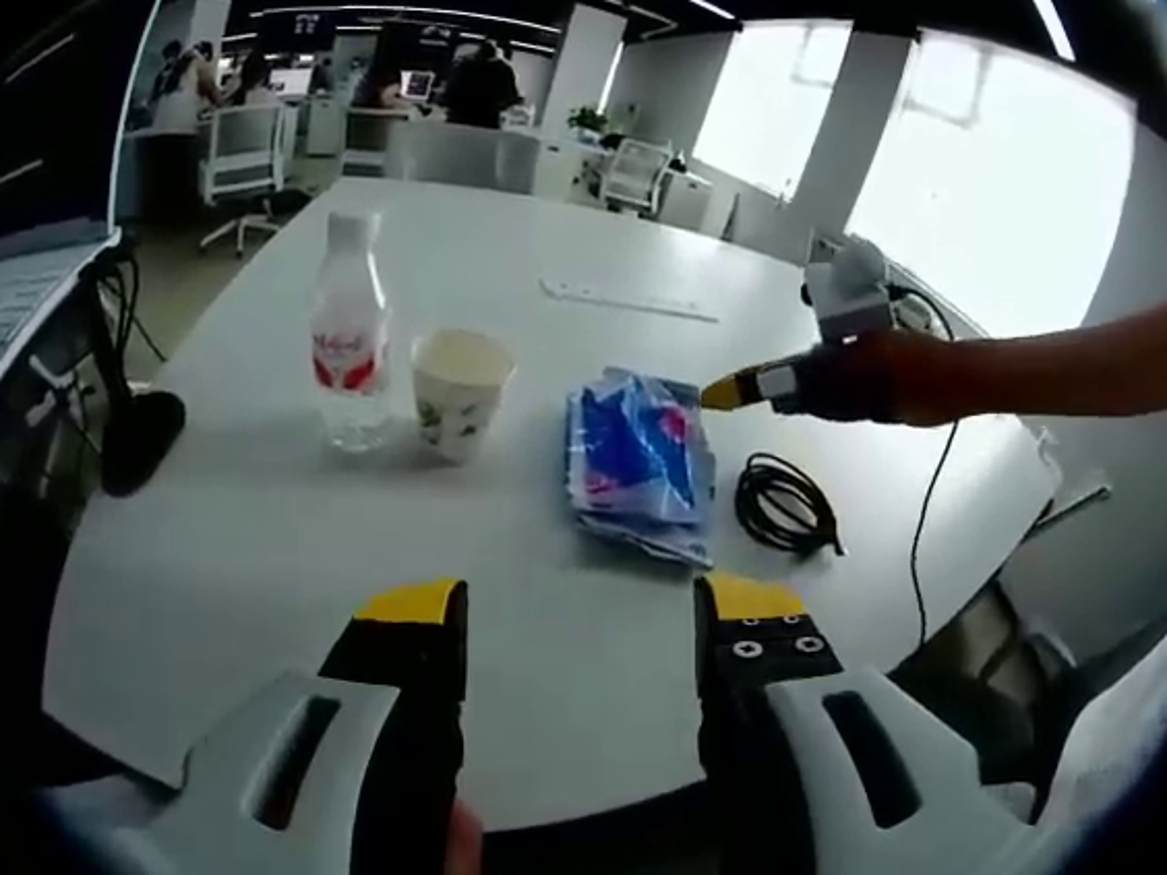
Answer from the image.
Question: Does the white paper cup surpass 10 centimetres in width?
Answer: No

Question: how long the white paper cup in real life
A rough figure will do. Write numbers in words.
Answer: Nine centimetres

